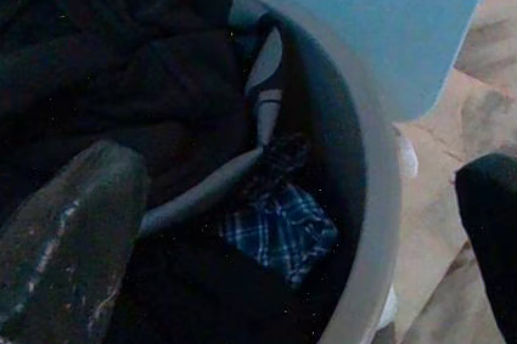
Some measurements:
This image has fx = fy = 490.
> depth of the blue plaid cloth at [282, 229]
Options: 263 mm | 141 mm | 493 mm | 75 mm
263 mm
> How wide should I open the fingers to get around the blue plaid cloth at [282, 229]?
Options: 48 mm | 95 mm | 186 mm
48 mm
